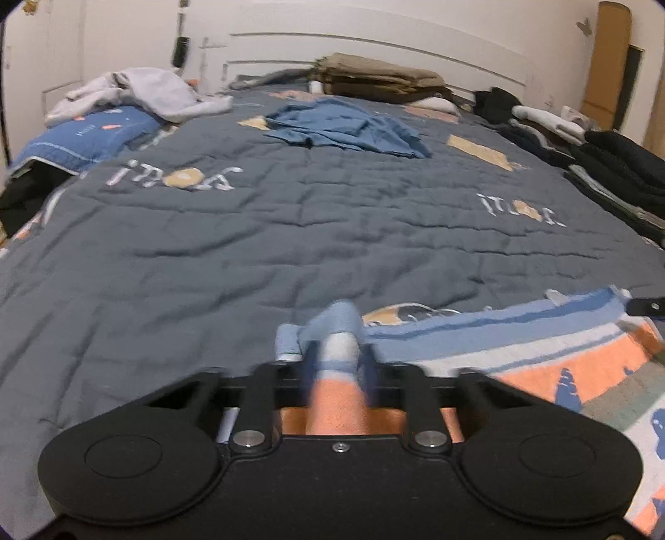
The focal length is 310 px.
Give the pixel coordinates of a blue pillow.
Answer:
(87, 133)

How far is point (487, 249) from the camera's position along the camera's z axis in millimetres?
334

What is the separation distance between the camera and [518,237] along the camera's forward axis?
14.88 inches

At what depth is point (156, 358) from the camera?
16.8 centimetres

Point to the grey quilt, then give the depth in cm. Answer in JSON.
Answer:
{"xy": [291, 233], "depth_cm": 29.8}

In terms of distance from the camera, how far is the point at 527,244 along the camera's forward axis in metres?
0.36

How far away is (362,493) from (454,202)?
434 mm

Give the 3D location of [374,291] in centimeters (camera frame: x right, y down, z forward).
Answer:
(2.7, 1.3, 24.8)

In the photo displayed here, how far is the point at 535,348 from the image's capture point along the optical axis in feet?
0.61

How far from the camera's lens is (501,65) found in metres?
1.31

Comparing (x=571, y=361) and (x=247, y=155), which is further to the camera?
(x=247, y=155)

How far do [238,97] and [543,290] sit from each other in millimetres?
1148

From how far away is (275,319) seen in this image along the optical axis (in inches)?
8.34

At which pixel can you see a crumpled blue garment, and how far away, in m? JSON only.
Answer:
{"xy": [345, 129], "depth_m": 0.581}

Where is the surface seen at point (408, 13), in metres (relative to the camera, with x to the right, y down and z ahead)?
(0.353, -1.363, 1.170)

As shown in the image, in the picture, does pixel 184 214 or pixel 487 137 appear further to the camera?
pixel 487 137

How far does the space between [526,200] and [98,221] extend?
68.1cm

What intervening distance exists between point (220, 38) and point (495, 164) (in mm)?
1506

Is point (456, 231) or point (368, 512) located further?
point (456, 231)

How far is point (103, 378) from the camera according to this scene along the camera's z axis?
0.476ft
